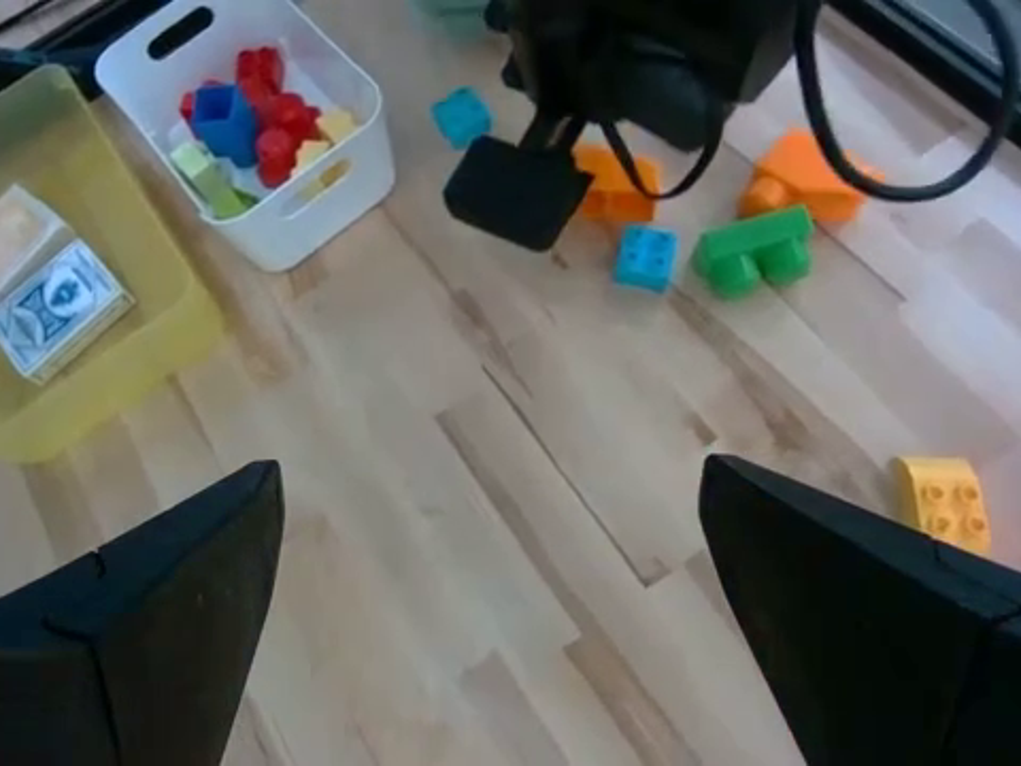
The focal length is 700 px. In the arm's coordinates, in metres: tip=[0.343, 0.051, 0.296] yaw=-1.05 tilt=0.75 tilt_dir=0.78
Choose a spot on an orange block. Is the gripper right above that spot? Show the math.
Orange block: at (794, 173)
Where the gripper would land: (586, 599)
Error right in the picture ≈ 0.143 m
Error up in the picture ≈ 0.245 m
Picture right, in the arm's axes = (cos(yaw), sin(yaw)) = (cos(-1.05), sin(-1.05)) = (0.498, -0.867)
Picture up, in the arm's axes = (-sin(yaw), cos(yaw)) = (0.867, 0.498)
Move = error right × picture right + error up × picture up = 0.143 × (0.498, -0.867) + 0.245 × (0.867, 0.498) = (0.284, -0.002) m
Goal = tip + move = (0.343, 0.051) + (0.284, -0.002) = (0.627, 0.049) m
Length of the move = √(0.284² + (-0.002)²) = 0.284 m
Lined up (within 0.02 m)? 0.284 ≥ 0.02, so no
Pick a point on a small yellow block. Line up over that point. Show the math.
Small yellow block: at (335, 120)
Where the gripper would land: (586, 599)
Error right in the picture ≈ -0.151 m
Error up in the picture ≈ 0.322 m
Picture right, in the arm's axes = (cos(yaw), sin(yaw)) = (cos(-1.05), sin(-1.05)) = (0.498, -0.867)
Picture up, in the arm's axes = (-sin(yaw), cos(yaw)) = (0.867, 0.498)
Move = error right × picture right + error up × picture up = -0.151 × (0.498, -0.867) + 0.322 × (0.867, 0.498) = (0.204, 0.291) m
Goal = tip + move = (0.343, 0.051) + (0.204, 0.291) = (0.547, 0.342) m
Length of the move = √(0.204² + 0.291²) = 0.355 m
Lined up already (within 0.02 m)? 0.355 ≥ 0.02, so no
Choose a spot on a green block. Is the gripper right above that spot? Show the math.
Green block: at (751, 252)
Where the gripper would land: (586, 599)
Error right in the picture ≈ 0.112 m
Error up in the picture ≈ 0.197 m
Picture right, in the arm's axes = (cos(yaw), sin(yaw)) = (cos(-1.05), sin(-1.05)) = (0.498, -0.867)
Picture up, in the arm's axes = (-sin(yaw), cos(yaw)) = (0.867, 0.498)
Move = error right × picture right + error up × picture up = 0.112 × (0.498, -0.867) + 0.197 × (0.867, 0.498) = (0.227, 0.001) m
Goal = tip + move = (0.343, 0.051) + (0.227, 0.001) = (0.570, 0.052) m
Length of the move = √(0.227² + 0.001²) = 0.227 m
Lined up (within 0.02 m)? 0.227 ≥ 0.02, so no
